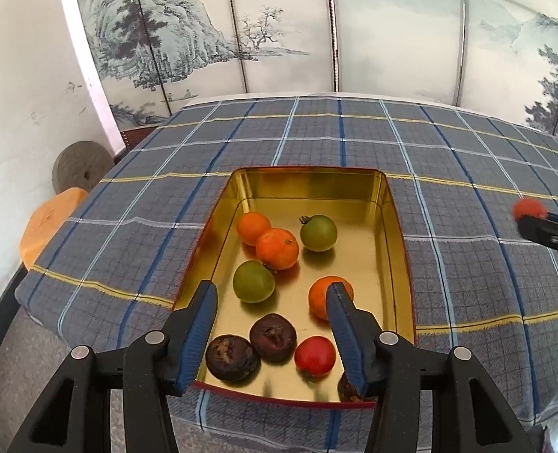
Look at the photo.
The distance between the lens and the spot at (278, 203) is 32.3 cm.
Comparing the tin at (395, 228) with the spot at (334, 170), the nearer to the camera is the tin at (395, 228).
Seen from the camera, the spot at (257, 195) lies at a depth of 32.5 cm.
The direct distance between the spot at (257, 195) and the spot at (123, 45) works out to 146.1 cm.
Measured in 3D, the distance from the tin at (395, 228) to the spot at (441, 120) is 43.4 cm.
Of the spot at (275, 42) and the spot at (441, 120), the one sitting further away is the spot at (275, 42).
